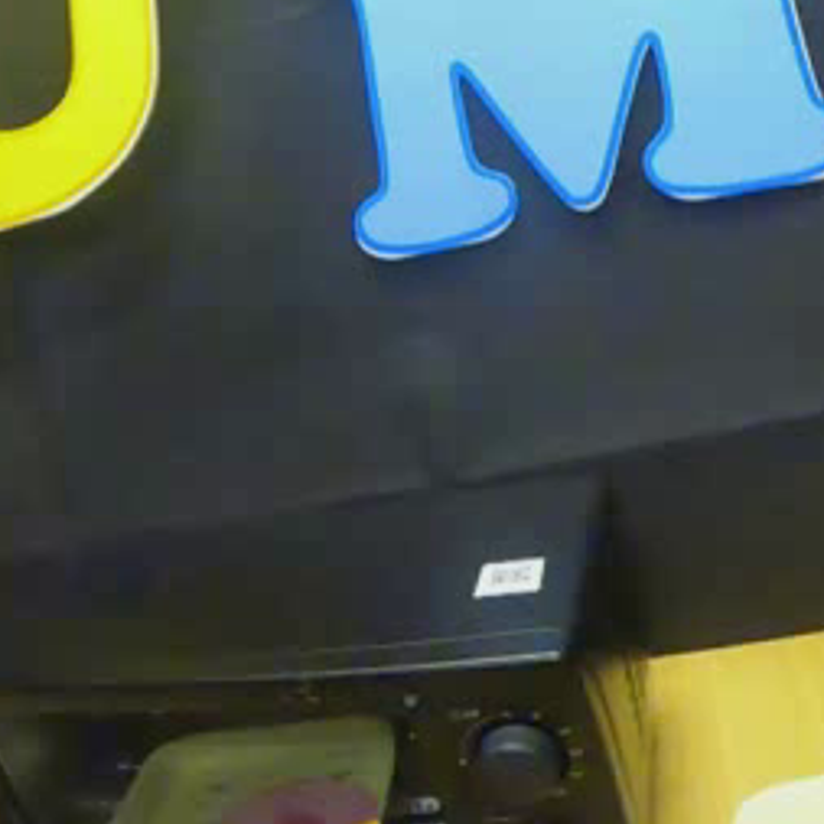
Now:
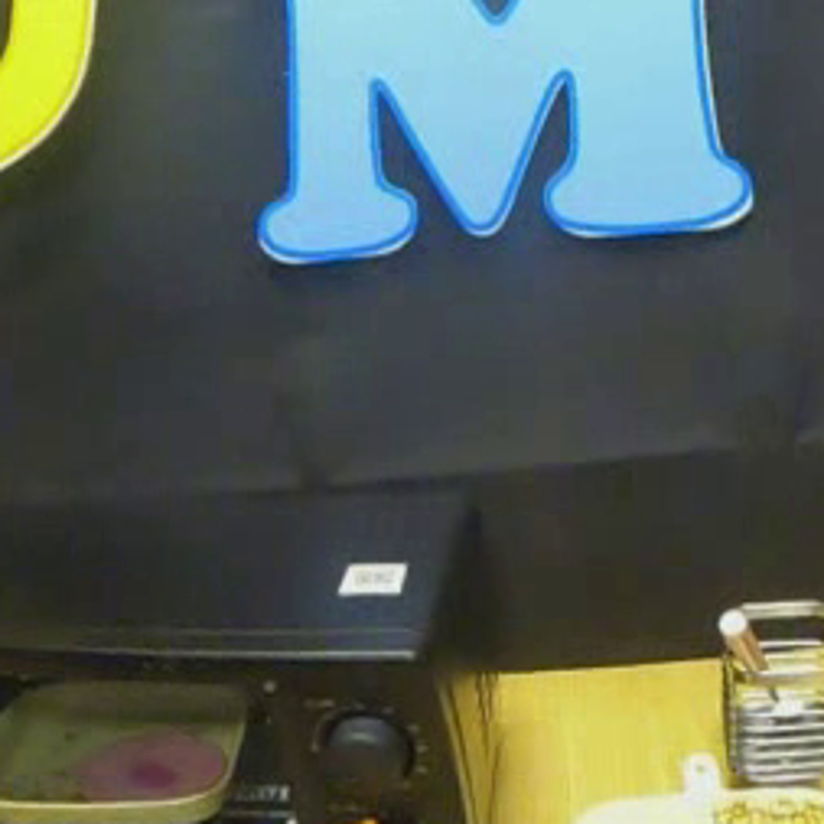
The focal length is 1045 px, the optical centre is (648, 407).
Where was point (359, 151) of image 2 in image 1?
[449, 137]
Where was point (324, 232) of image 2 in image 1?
[422, 224]
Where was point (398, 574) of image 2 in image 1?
[536, 570]
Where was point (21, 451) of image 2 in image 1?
[143, 474]
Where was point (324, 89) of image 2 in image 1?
[403, 78]
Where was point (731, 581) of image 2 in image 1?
out of view
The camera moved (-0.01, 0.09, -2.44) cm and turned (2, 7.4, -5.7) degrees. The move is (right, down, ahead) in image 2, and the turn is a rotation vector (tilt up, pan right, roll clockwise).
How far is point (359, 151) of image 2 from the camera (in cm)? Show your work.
In image 1: (449, 137)
Lens distortion: too large to triangulate
Depth ≈ 68.7 cm
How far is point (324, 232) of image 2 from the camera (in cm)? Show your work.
In image 1: (422, 224)
Lens distortion: too large to triangulate
Depth ≈ 69.6 cm
